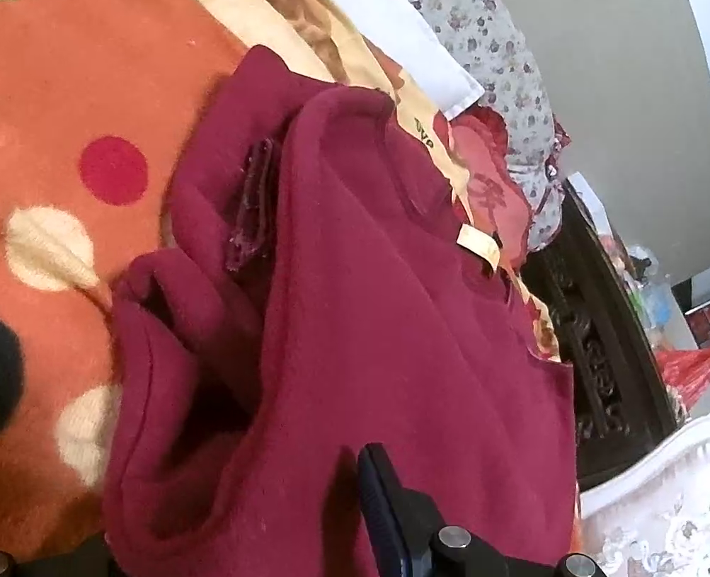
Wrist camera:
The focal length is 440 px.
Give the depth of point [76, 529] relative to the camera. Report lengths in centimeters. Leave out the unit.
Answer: 7.0
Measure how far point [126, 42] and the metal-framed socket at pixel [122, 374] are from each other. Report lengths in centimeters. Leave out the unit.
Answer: metal-framed socket not visible
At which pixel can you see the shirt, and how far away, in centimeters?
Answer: [402, 342], 17.9 centimeters
